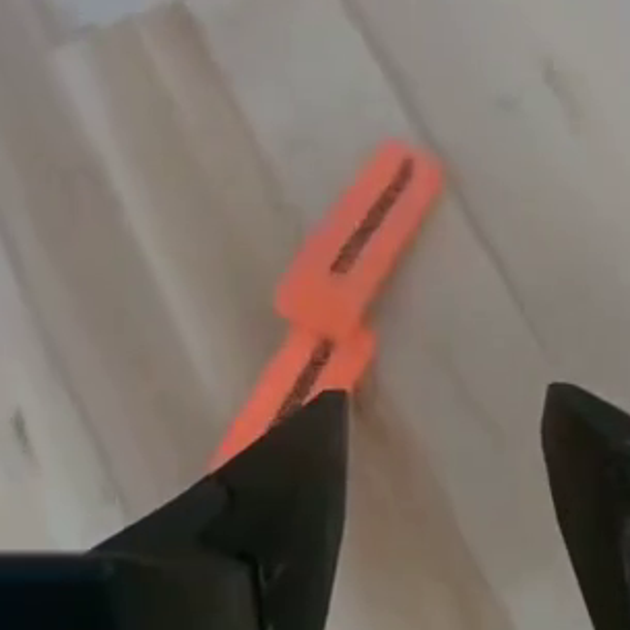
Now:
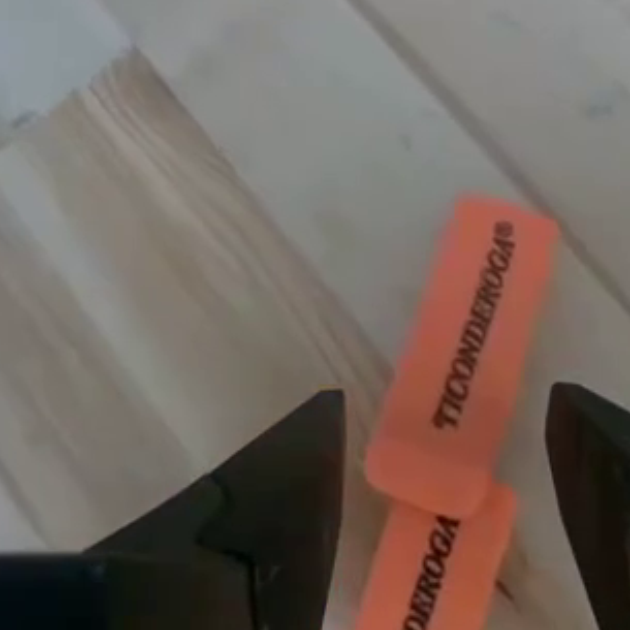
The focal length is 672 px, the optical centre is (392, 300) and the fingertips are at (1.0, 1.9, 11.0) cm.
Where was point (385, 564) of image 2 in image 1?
[278, 365]
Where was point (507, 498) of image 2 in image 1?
[370, 336]
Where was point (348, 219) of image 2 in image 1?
[303, 139]
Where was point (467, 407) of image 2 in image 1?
[355, 265]
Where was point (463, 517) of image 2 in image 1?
[337, 339]
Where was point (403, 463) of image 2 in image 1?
[304, 293]
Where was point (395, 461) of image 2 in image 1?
[299, 291]
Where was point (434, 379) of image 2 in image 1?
[337, 244]
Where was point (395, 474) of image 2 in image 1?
[297, 300]
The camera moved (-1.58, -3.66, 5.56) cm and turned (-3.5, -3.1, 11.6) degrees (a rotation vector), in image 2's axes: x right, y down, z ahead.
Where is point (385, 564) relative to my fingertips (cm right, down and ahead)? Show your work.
Same point in image 1: (278, 365)
Lens distortion: small
With the camera's turn undone = (278, 365) rotated by (3.5, 3.1, -11.6) degrees = (326, 341)
Disparity in y = 341 - 564 = -223 px
Pixels from centre = 341 - 300 = 41 px
Depth = (focal length * move down - pixels from centre * move ahead) / disparity = (672 * (-3.66) - 41 * 5.56) / (-223) = (-2459.52 - 227.96) / (-223) = -2687.48 / (-223) = 12.1 cm
Right of the camera = (x - centre x) * depth / focal length = (385 - 392) * 12.1 / 672 = -0.1 cm
Down from the camera = (y - centre y) * depth / focal length = (564 - 300) * 12.1 / 672 = 4.8 cm
Offset = (right, down, depth) - fingertips = (-0.1, 4.8, 12.1) - (1.0, 1.9, 11.0) = (-1.1, 2.9, 1.1) cm
Between the fingers? no
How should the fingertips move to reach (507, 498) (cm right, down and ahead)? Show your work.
Same point in image 1: (370, 336)
Lens distortion: small
With the camera's turn undone = (370, 336) rotated by (3.5, 3.1, -11.6) degrees = (410, 295)
Disparity in y = 295 - 498 = -203 px
Pixels from centre = 295 - 300 = -5 px
Depth = (focal length * move down - pixels from centre * move ahead) / disparity = (672 * (-3.66) - (-5) * 5.56) / (-203) = (-2459.52 - (-27.8)) / (-203) = -2431.72 / (-203) = 12.0 cm
Right of the camera = (x - centre x) * depth / focal length = (507 - 392) * 12.0 / 672 = 2.1 cm
Down from the camera = (y - centre y) * depth / focal length = (498 - 300) * 12.0 / 672 = 3.5 cm
Offset = (right, down, depth) - fingertips = (2.1, 3.5, 12.0) - (1.0, 1.9, 11.0) = (1.1, 1.6, 1.0) cm
Between the fingers? no
